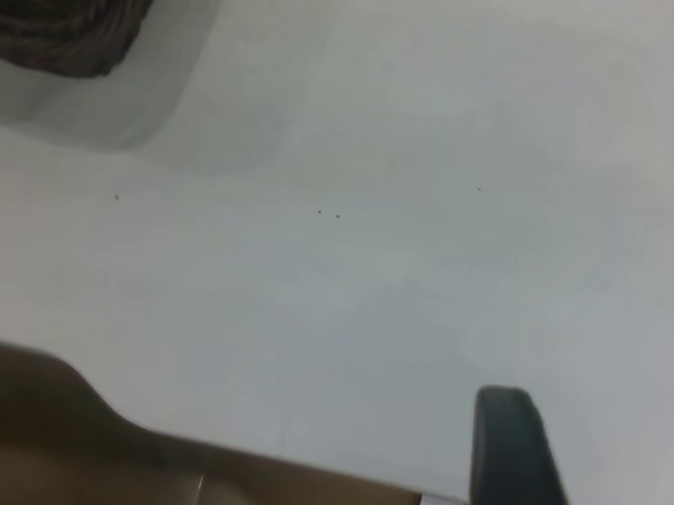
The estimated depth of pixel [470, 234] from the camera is 43.8 centimetres.
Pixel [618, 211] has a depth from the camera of 44.6 centimetres.
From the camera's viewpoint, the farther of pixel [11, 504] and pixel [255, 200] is pixel [11, 504].
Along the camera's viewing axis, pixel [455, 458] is 40.2 centimetres out.
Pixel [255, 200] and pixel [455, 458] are 16.9 centimetres apart.
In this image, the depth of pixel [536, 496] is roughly 9.4 centimetres.
